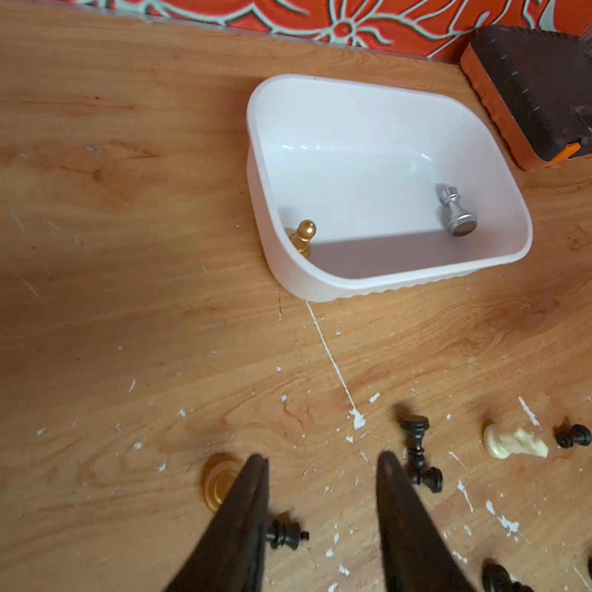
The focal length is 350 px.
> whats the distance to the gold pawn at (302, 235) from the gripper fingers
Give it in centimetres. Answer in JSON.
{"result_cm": 17.0}
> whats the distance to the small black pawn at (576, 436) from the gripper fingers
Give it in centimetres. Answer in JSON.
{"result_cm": 32.8}
